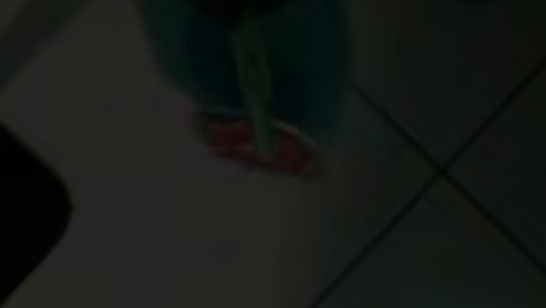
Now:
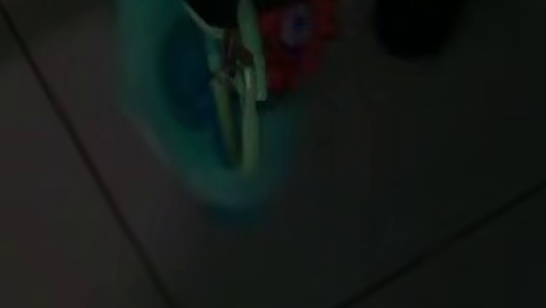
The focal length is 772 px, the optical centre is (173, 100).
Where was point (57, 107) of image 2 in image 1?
out of view
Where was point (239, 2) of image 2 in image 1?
on the gripper
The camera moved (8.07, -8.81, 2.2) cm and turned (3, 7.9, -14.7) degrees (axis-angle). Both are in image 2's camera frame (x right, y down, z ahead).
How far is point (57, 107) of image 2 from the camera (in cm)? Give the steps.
Same point in image 1: out of view, so can't triangulate
Depth ≈ 64.9 cm
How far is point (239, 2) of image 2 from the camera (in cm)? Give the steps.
Same point in image 1: it moves with the camera, so can't triangulate
Depth ≈ 9.2 cm
